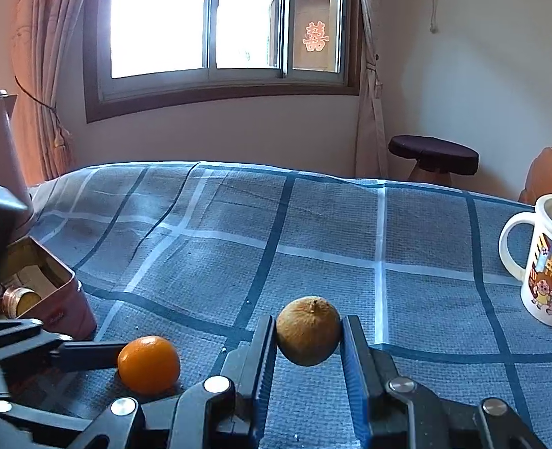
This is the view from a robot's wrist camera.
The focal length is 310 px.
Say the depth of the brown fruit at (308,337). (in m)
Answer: 0.102 meters
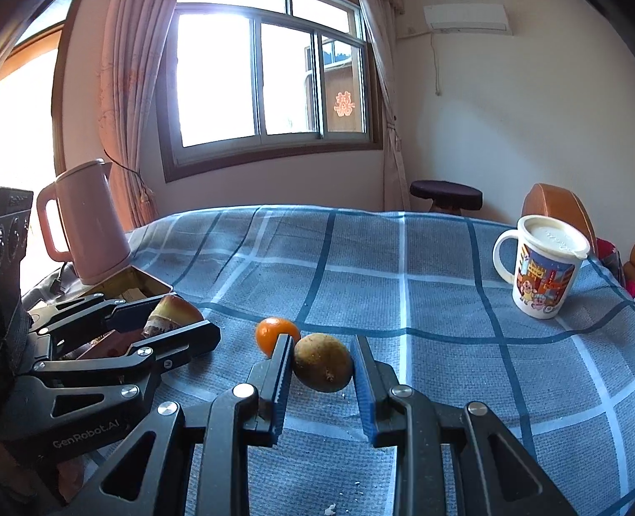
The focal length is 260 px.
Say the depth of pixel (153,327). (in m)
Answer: 0.118 meters
